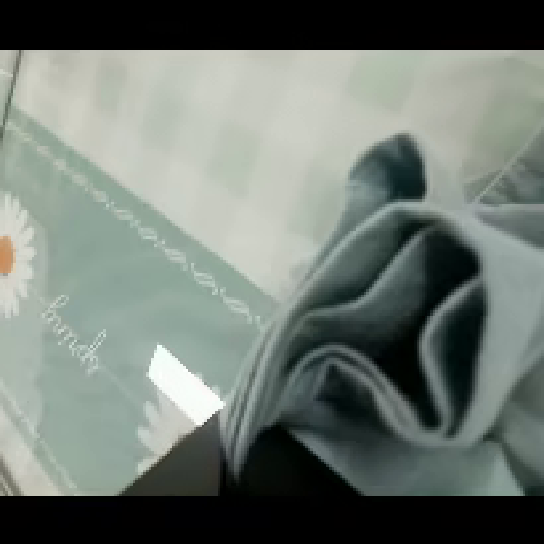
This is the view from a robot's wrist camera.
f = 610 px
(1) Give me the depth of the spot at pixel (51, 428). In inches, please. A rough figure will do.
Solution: That's 22 inches.
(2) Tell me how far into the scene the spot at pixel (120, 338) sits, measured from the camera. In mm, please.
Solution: 480 millimetres or so.
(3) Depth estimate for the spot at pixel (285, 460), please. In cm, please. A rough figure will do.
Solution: 15 centimetres, roughly.
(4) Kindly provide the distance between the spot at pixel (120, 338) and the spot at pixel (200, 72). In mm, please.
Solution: That's roughly 211 millimetres.
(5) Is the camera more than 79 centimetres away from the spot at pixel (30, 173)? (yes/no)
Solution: no
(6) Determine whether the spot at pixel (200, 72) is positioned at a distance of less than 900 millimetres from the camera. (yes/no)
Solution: yes
